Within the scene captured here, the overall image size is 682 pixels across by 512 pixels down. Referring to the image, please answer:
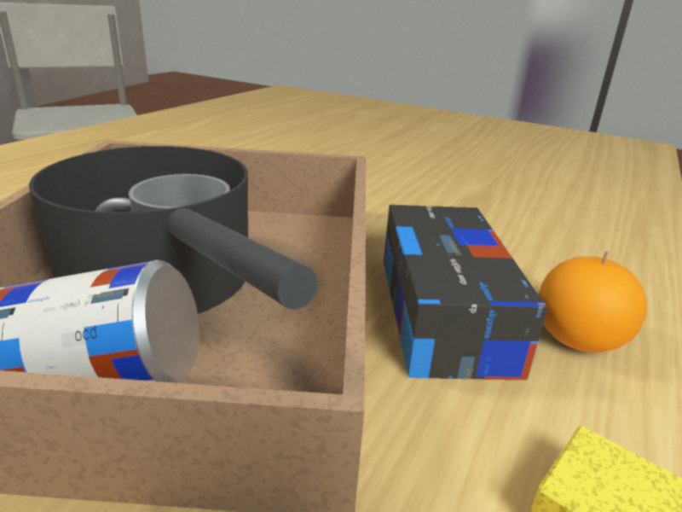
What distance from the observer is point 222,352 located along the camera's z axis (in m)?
0.379

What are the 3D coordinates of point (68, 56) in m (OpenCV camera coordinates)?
(-1.108, -0.810, 2.100)

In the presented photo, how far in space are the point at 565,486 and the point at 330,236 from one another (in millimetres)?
357

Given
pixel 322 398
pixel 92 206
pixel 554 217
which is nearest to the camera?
pixel 322 398

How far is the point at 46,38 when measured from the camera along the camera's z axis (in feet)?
6.697

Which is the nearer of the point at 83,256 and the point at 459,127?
the point at 83,256

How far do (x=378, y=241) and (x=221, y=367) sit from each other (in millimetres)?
254

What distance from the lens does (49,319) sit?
0.276 metres

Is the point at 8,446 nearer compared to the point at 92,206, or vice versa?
the point at 8,446

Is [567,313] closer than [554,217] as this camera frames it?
Yes

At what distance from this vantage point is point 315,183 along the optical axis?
0.595m

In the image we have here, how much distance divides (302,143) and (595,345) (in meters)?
0.633

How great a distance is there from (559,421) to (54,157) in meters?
0.752

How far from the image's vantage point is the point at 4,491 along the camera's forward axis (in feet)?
0.885

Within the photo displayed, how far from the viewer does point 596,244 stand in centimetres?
58.7

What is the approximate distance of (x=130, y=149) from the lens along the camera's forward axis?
1.626 feet

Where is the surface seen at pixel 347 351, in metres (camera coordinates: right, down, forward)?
(0.003, 0.050, 0.272)

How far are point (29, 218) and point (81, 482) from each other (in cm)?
27.2

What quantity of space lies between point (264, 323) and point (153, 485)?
0.546ft

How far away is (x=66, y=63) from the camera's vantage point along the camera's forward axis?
6.916ft

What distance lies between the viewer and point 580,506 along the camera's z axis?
0.806ft

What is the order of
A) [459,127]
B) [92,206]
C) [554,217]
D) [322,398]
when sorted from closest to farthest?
[322,398] < [92,206] < [554,217] < [459,127]

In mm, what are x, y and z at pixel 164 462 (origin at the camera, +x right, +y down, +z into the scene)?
(-87, 102, 255)
